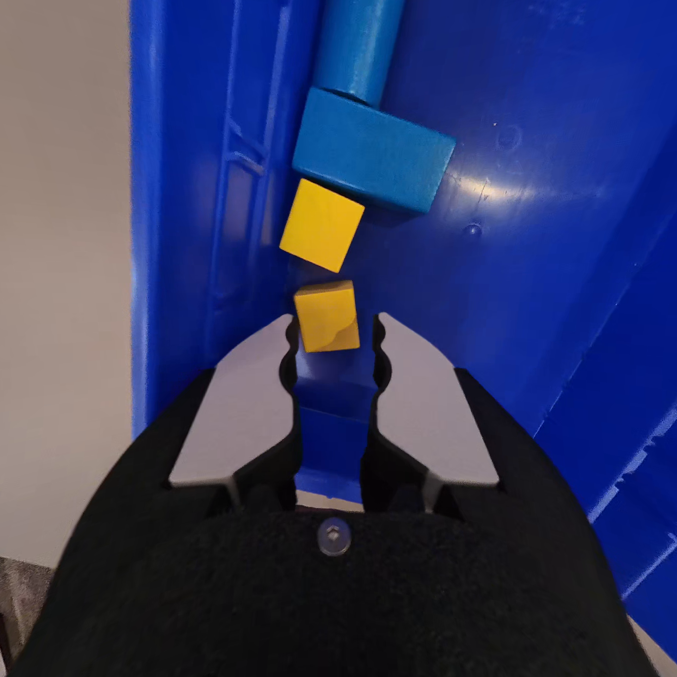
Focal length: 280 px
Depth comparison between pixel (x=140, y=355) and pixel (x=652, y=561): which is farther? Pixel (x=652, y=561)
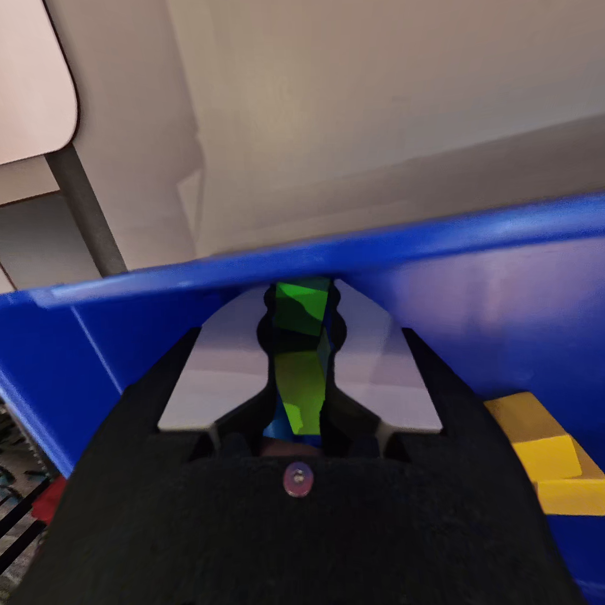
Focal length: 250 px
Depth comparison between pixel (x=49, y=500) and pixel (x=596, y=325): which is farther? Pixel (x=49, y=500)
